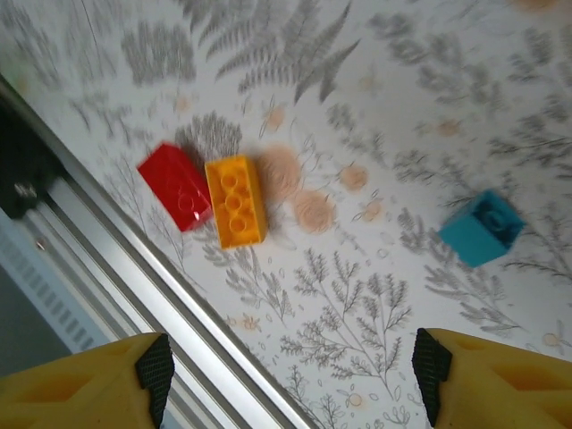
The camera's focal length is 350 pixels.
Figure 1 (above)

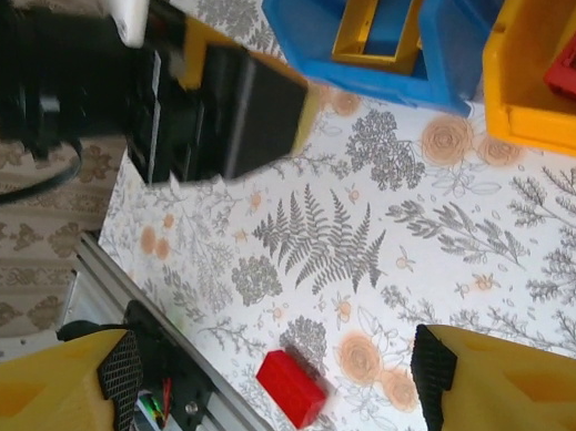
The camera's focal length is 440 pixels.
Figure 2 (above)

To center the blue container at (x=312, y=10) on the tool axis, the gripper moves 36 millimetres right and 49 millimetres up.
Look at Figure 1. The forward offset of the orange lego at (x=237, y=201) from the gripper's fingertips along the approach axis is 160 millimetres.
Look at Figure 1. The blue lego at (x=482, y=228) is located 157 millimetres from the end effector's fingertips.
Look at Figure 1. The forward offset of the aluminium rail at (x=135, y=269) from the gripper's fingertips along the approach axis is 180 millimetres.
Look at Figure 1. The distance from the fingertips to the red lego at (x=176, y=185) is 193 millimetres.
